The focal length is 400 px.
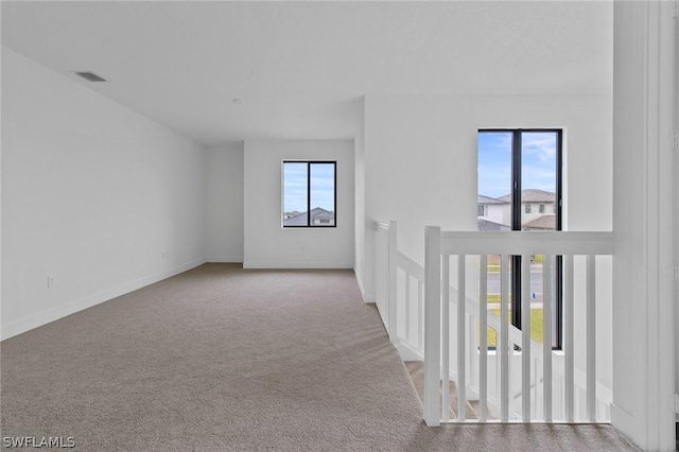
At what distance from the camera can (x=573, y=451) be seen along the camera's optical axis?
5.65 ft

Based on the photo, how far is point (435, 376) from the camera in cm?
196

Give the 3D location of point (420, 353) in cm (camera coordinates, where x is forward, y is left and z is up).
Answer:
(383, -78, -123)

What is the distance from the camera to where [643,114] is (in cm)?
170

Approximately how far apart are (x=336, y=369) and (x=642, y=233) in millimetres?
1887

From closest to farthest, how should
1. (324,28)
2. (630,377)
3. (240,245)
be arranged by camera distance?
(630,377) < (324,28) < (240,245)

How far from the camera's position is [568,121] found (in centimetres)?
481

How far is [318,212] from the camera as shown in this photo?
8062 mm

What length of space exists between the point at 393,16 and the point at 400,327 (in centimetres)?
318

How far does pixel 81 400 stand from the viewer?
2.23 m

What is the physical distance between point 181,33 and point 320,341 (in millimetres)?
2692

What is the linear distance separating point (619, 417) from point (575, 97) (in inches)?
161

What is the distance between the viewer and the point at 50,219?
3.90 meters

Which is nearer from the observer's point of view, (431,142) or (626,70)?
(626,70)

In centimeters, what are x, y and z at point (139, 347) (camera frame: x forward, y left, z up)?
(314, 157, -96)

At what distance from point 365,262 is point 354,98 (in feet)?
6.63

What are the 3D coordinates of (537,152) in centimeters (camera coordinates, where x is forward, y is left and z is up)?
(493, -245, 91)

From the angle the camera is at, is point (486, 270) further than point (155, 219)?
No

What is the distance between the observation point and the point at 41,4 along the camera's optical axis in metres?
2.72

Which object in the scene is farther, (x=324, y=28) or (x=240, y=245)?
(x=240, y=245)

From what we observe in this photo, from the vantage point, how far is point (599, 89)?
4.56 metres

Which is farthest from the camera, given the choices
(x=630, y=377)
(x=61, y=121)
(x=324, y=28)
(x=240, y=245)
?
(x=240, y=245)

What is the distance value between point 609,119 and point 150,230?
6.40 m
